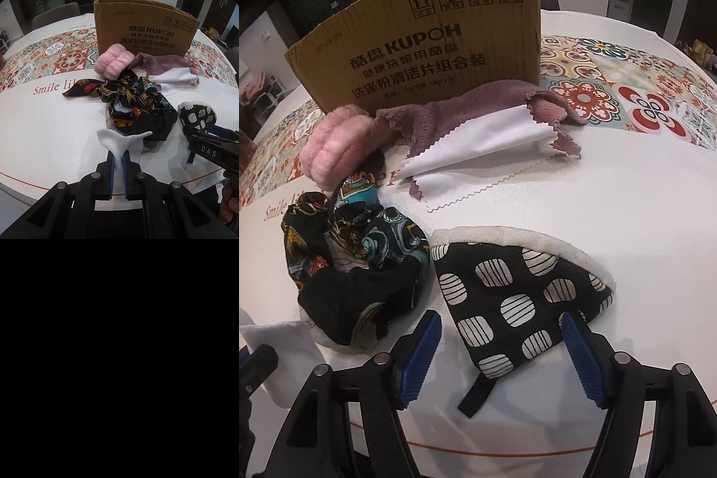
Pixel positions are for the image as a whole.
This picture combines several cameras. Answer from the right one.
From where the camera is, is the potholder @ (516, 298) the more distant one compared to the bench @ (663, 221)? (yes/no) no
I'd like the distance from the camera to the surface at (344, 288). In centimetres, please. 11.8 centimetres
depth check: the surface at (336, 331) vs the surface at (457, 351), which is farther the surface at (457, 351)
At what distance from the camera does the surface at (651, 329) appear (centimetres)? 11.1 centimetres
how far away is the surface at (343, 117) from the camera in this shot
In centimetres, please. 16.3 centimetres
